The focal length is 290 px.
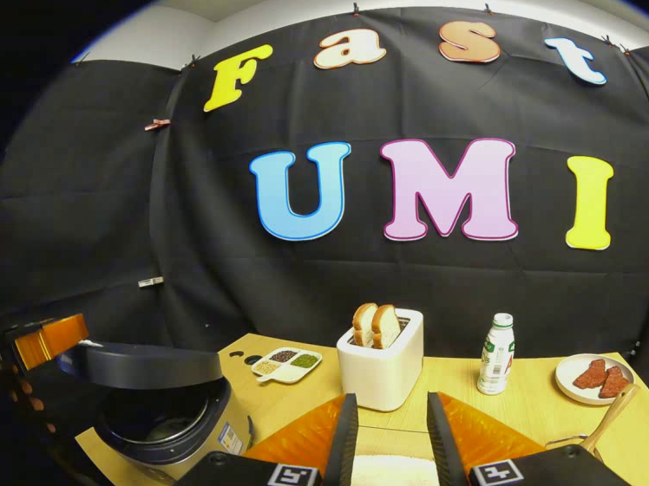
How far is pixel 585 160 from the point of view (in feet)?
1.678

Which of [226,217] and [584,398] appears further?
[226,217]

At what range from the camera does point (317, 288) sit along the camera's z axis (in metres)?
0.845

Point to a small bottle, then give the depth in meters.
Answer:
[495,367], 0.414 meters

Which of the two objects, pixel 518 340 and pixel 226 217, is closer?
pixel 518 340

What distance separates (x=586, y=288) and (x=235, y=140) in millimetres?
1231

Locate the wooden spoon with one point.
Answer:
(606, 419)

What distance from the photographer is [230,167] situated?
85.3 cm

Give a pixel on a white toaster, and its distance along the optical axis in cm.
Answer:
(380, 360), 42.7 cm

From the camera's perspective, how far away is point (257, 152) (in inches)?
32.73

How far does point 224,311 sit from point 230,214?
1.213ft

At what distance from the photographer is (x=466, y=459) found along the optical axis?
0.056 m

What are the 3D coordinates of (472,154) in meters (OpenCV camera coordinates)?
(0.387, -0.291, 0.652)

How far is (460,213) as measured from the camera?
683 millimetres

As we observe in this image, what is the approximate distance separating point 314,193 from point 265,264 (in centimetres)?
29.5

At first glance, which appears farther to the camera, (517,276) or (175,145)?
(175,145)

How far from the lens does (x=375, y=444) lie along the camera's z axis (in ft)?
1.146

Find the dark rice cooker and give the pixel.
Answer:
[166,425]

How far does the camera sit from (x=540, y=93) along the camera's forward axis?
544mm

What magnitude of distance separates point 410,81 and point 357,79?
0.166 m

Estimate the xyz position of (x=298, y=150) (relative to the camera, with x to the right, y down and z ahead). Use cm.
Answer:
(-9.4, -32.4, 81.8)
